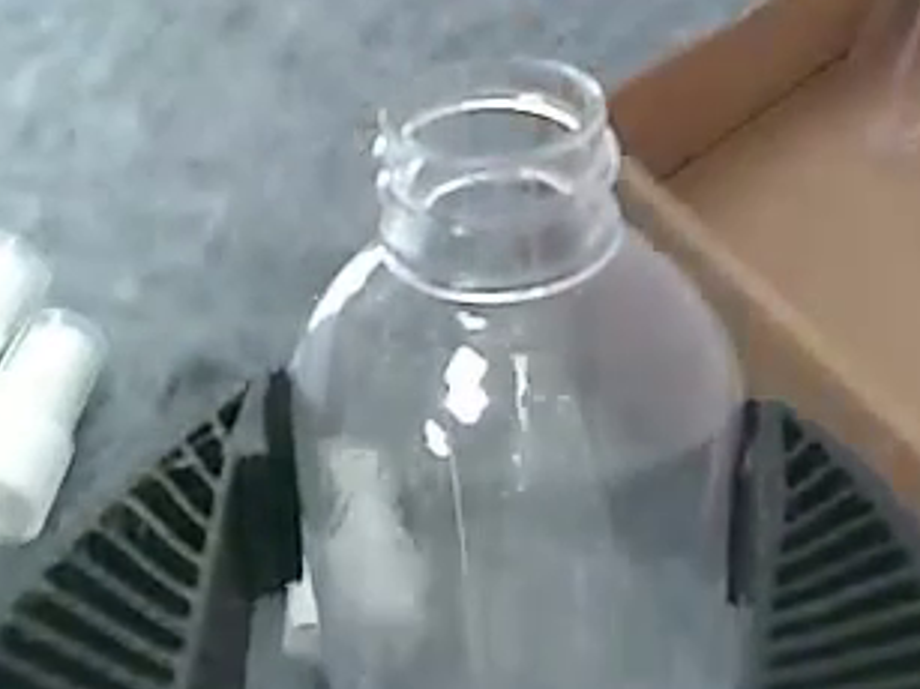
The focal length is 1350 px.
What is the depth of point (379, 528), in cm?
12.3
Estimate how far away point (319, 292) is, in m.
0.281
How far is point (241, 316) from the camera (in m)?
0.275
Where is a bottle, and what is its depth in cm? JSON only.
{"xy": [516, 387], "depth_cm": 11.7}
